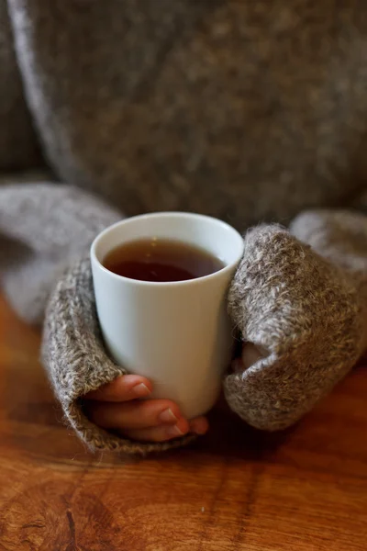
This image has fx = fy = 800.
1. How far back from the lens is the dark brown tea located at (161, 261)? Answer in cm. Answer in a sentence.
I'd say 46.9 centimeters.
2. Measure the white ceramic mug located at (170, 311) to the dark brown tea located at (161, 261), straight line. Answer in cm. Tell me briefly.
Somewhere around 6.4 centimeters.
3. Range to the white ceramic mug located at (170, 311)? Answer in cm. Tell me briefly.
About 41.2 centimeters.
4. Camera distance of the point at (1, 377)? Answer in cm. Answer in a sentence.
It's 52.5 centimeters away.
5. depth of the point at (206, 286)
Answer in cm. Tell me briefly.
Looks like 41.3 centimeters.
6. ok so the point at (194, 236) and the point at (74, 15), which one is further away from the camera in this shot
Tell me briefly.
The point at (74, 15), I'd say.
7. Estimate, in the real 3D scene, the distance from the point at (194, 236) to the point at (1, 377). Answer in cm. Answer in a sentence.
They're about 16.3 centimeters apart.
